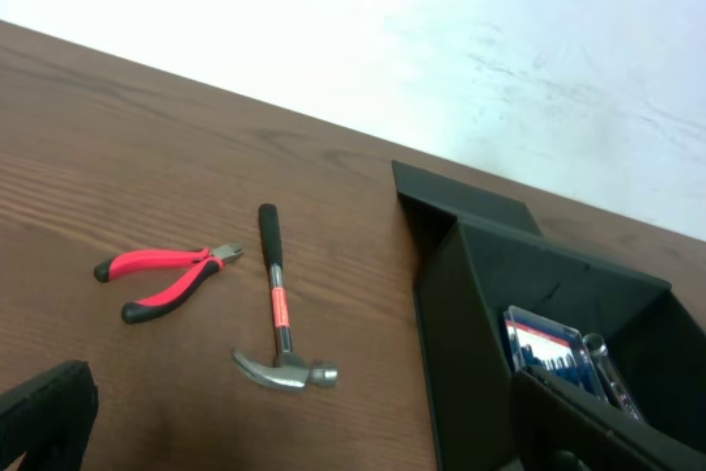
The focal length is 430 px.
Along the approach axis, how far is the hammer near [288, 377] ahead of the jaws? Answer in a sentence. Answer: Moving straight along its axis, the tool tip reaches the level of the hammer near [288, 377] after 128 mm.
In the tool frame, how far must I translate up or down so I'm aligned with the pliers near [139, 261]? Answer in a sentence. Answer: The up/down move of the end effector in its own frame that lines it up with the pliers near [139, 261] is 75 mm down.
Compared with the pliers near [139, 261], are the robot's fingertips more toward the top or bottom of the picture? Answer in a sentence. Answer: The robot's fingertips are closer to the bottom edge than the pliers near [139, 261].
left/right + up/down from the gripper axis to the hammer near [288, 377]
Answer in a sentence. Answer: To line the gripper up with the hammer near [288, 377] in its own frame, it should move 9 mm to the left and 123 mm down.
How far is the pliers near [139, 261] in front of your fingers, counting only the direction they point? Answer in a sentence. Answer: The fingertips would draw level with the pliers near [139, 261] after a forward move of 189 mm.
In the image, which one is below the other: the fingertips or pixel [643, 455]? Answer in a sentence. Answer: Pixel [643, 455] appears below the fingertips in the image.
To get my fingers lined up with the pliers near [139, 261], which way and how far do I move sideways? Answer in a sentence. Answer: Measured sideways from the fingers, the position of the pliers near [139, 261] is 115 mm to the left.
